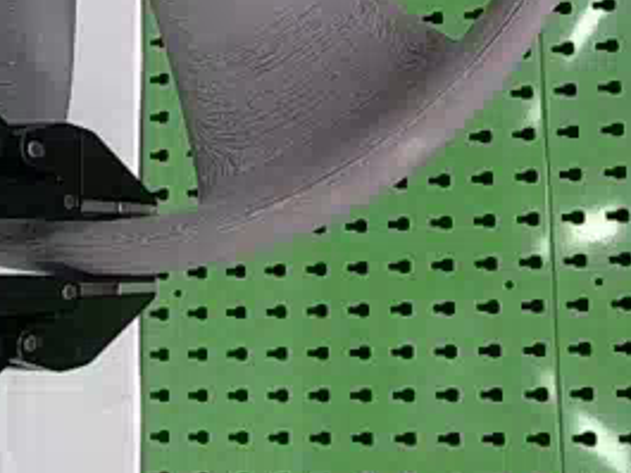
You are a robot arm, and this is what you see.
Please verify whether the lens is less than 22 cm from pixel column 563, row 393.
Answer: Nope
Give me the range from the camera to pixel column 182, row 124.
Answer: About 66.6 cm
How far into the scene is pixel column 272, row 462, counting from the camera?
Answer: About 60.3 cm
Which one is closer up, pixel column 591, row 196 or pixel column 146, row 376?
Answer: Pixel column 591, row 196
